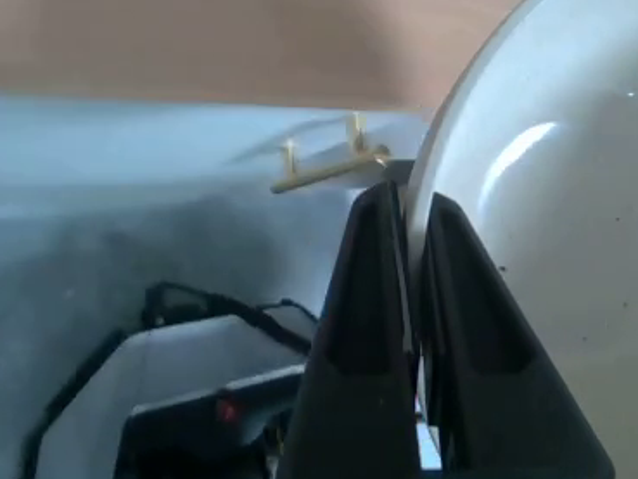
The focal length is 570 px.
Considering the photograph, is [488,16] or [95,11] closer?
[95,11]

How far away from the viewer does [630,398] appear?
0.150 m

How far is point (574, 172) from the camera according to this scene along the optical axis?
0.149 m

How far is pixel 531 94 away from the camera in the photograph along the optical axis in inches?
5.22

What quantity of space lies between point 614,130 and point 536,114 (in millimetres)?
26

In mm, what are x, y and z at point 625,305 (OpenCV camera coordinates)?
(88, 19, 155)

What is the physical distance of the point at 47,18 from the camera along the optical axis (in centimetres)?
15.4

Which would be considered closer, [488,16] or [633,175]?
[633,175]

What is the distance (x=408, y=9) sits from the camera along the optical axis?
218 mm

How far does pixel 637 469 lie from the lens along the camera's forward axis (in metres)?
0.142

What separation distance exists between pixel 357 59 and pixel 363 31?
0.012 metres

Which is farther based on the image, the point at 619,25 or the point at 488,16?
the point at 488,16

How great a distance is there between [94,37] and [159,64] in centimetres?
1.8

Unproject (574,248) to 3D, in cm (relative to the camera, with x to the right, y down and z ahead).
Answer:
(7.2, 0.2, 15.3)

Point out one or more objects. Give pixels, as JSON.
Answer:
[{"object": "brass handle", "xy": [327, 175]}]

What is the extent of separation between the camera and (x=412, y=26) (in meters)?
0.218

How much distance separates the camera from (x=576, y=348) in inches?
6.14

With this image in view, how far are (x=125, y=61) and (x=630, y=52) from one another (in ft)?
0.444
